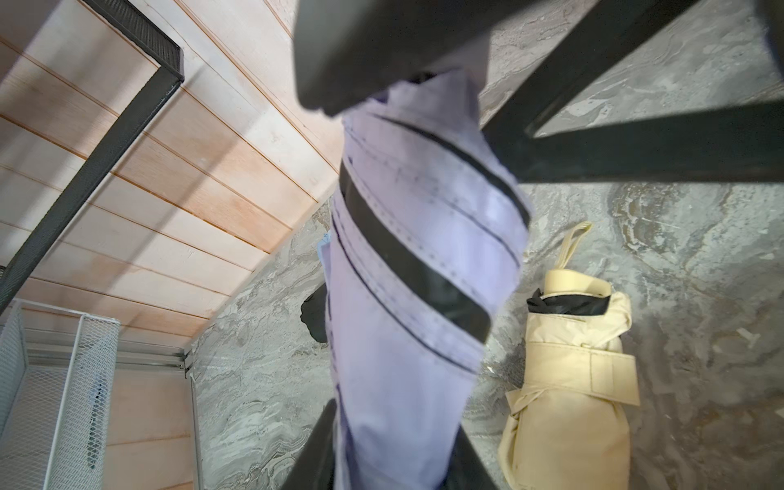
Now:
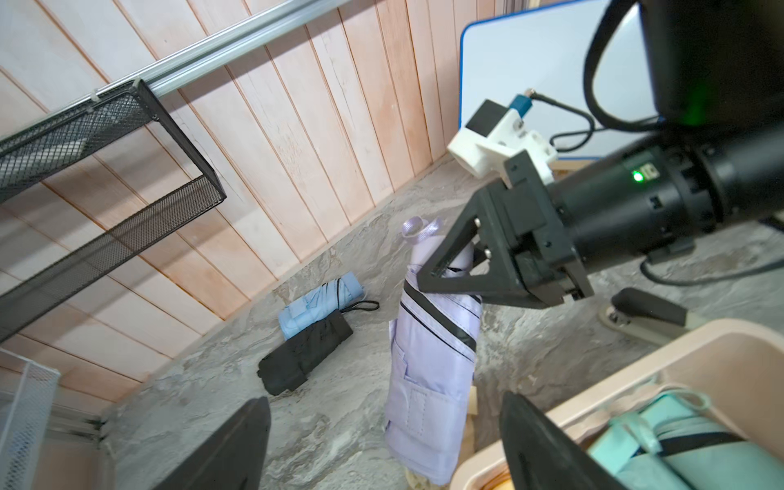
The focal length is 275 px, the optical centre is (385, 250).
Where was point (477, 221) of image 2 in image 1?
moved
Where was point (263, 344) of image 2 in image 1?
[307, 281]
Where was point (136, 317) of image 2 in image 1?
[176, 260]
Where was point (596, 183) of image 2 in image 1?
moved
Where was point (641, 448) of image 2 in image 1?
out of view
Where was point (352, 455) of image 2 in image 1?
hidden
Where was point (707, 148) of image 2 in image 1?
moved
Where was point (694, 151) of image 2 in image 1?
moved
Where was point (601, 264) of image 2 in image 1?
moved
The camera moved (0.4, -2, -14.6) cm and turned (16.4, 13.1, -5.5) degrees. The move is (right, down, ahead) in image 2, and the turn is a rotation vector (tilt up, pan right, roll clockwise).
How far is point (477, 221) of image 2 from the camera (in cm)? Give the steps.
Match in image 1: it moved, so can't triangulate
Depth by eye ≈ 16.7 cm
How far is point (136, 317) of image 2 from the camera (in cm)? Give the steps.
Match in image 1: (176, 260)
Lens distortion: small
Corrected for the turn = (176, 260) rotated by (-16.4, -13.1, 5.5) degrees = (34, 325)
Disparity in x = 34 - 136 = -102 px
Pixels from centre = 34 - 385 = -351 px
Depth = (focal length · move right - pixels from centre · move ahead) / disparity = (275 · 0.4 - (-351) · (-14.6)) / (-102) = (110 - 5124.6) / (-102) = -5014.6 / (-102) = 49.2 cm
